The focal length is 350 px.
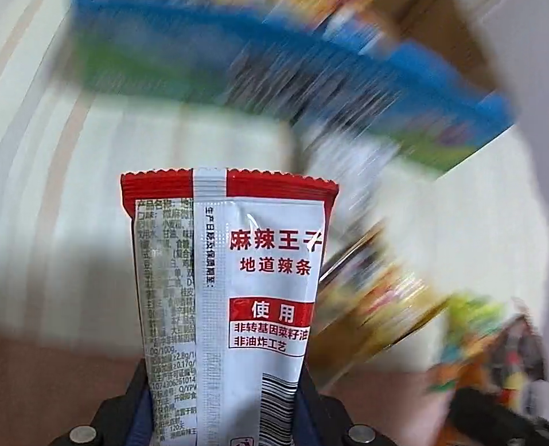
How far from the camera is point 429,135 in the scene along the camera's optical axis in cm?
25.5

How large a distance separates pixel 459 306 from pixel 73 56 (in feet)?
1.239

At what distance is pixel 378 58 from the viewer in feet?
0.625

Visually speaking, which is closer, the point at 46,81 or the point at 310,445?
the point at 310,445

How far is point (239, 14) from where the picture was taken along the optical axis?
6.52 inches

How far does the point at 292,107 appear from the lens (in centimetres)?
24.1

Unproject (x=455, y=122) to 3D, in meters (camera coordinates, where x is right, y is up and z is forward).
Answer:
(0.139, 0.079, 0.237)

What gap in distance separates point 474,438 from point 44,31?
39.6 centimetres

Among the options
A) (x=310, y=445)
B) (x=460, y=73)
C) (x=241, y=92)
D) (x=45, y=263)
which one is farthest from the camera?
(x=460, y=73)

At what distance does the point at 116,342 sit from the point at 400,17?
474 mm

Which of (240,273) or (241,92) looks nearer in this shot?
(240,273)

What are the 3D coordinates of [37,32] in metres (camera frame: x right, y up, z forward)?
(-0.182, 0.166, 0.211)

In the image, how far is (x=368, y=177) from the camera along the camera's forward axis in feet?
0.925

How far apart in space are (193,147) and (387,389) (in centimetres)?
22.8

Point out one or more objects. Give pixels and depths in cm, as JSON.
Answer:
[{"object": "red-and-white spicy strip packet", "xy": [226, 340], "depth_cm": 9.1}]

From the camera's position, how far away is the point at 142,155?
221 millimetres

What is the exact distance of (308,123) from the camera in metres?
0.256

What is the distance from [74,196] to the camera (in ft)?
0.641
